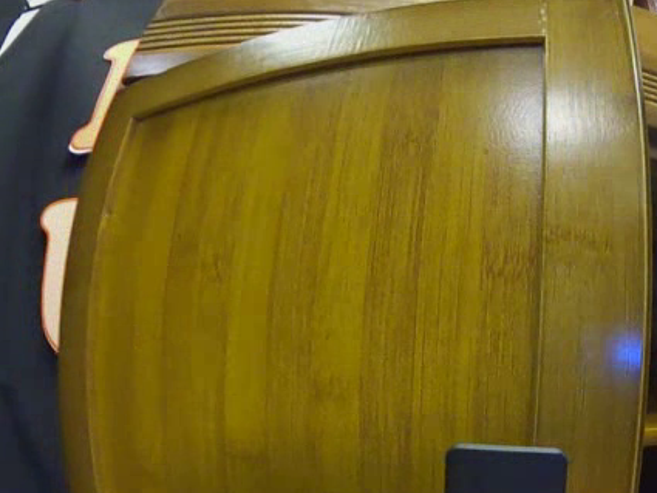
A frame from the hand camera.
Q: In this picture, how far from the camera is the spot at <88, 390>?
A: 23.6 cm
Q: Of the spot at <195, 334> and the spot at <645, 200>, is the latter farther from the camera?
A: no
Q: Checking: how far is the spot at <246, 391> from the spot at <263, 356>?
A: 1.9 cm
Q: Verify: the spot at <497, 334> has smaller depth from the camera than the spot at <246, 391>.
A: yes
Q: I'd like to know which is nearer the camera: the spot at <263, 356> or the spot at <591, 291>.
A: the spot at <591, 291>
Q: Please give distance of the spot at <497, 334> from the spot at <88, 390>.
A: 21.1 cm
